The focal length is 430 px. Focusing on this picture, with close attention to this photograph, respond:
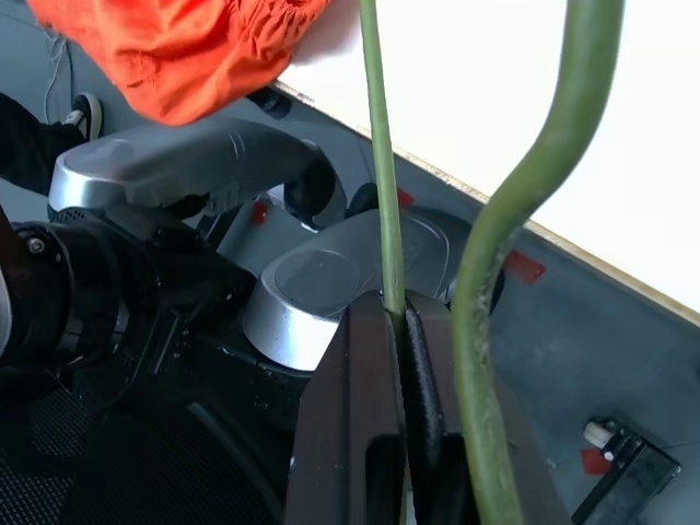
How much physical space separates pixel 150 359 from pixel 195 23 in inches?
6.72

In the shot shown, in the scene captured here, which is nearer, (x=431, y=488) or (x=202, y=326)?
(x=431, y=488)

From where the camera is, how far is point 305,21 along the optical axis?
0.554ft

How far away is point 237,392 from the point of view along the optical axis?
10.80 inches

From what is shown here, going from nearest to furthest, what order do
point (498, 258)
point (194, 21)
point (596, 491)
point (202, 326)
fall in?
1. point (498, 258)
2. point (194, 21)
3. point (202, 326)
4. point (596, 491)

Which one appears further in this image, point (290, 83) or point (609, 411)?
point (609, 411)

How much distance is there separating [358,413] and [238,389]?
231mm

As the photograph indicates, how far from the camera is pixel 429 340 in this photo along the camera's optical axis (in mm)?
72

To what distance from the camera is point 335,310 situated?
0.830 ft

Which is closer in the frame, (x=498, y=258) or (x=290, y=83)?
(x=498, y=258)

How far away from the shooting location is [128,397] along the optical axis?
24.2 cm

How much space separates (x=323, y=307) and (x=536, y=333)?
0.656m

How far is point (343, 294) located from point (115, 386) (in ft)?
0.455

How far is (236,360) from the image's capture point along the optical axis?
262 mm

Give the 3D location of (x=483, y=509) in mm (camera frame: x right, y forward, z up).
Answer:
(17, 52, -30)

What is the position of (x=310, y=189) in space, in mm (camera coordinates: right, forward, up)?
(-49, 587, 101)

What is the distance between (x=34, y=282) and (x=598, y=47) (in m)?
0.219

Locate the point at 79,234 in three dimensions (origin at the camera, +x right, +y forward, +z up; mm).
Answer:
(-138, 221, 15)

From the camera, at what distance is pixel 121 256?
23.4 centimetres

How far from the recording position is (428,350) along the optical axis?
70 millimetres

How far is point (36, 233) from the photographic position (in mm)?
205

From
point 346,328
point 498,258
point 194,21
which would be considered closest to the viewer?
point 498,258

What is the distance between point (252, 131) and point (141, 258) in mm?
268
